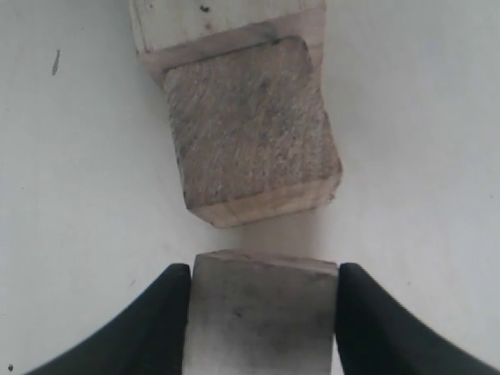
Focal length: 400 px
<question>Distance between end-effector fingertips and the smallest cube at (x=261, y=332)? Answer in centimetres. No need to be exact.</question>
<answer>about 2 cm</answer>
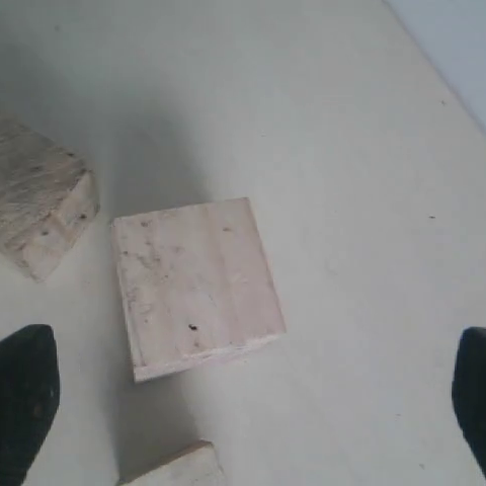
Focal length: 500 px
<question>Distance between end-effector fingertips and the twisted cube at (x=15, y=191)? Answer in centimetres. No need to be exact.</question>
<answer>about 14 cm</answer>
